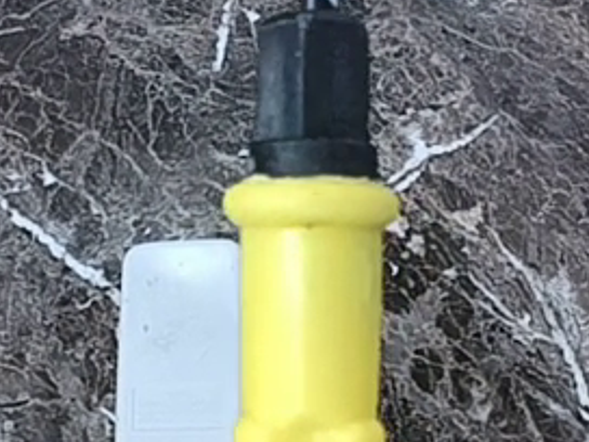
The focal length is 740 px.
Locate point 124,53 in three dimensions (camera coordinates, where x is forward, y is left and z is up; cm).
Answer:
(38.7, 9.1, 9.1)

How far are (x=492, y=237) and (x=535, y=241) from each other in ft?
0.068

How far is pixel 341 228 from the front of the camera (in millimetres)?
78

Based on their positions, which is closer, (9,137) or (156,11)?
(9,137)

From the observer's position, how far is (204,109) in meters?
0.368

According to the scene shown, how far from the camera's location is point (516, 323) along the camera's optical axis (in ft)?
1.029

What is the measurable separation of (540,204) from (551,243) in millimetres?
20

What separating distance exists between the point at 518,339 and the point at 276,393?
25.6 cm

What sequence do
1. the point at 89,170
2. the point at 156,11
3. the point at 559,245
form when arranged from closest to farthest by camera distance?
the point at 559,245
the point at 89,170
the point at 156,11

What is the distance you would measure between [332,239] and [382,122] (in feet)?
0.954

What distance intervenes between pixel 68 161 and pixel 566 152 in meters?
0.247

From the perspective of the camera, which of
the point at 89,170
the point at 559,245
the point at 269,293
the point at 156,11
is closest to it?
the point at 269,293

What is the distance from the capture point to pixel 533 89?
370mm

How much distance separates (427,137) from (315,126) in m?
0.286

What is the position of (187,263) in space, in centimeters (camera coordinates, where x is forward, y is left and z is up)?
(30.9, 4.5, -1.7)

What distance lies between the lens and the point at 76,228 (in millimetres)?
340

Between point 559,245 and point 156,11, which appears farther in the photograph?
point 156,11

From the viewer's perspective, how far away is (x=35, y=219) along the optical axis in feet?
1.126

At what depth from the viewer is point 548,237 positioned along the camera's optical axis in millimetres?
332

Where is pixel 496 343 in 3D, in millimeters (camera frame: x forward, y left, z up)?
(310, -88, -52)

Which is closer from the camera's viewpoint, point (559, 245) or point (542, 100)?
point (559, 245)

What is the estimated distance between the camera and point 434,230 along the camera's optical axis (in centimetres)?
33.5

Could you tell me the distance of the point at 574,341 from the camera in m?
0.309
